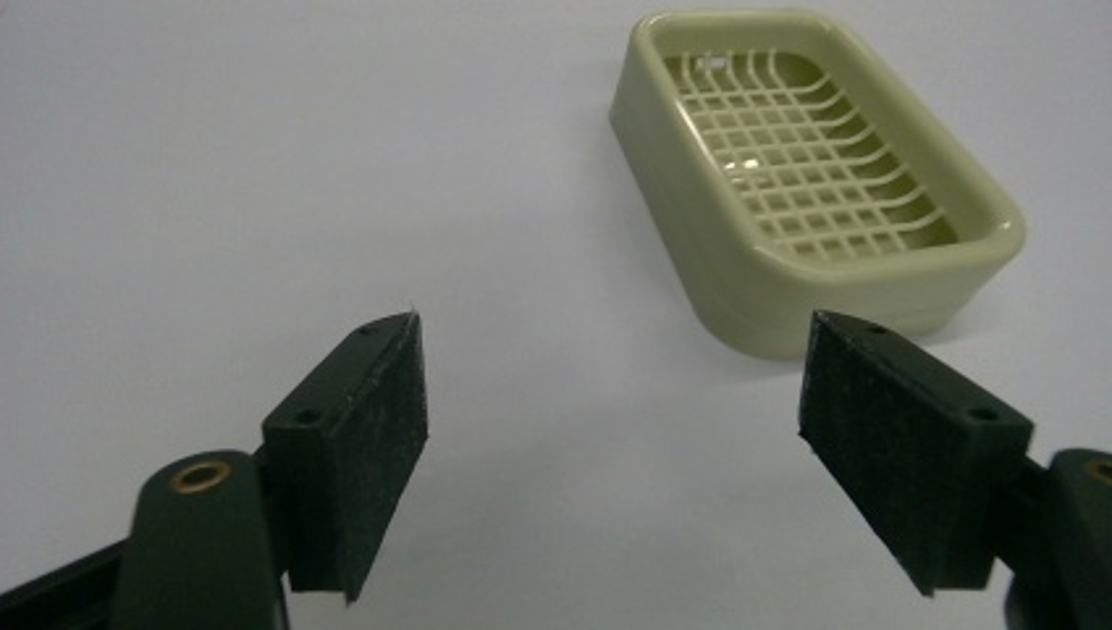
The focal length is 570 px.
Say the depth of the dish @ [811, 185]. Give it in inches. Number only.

6.9

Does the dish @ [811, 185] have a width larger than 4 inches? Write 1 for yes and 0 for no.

1

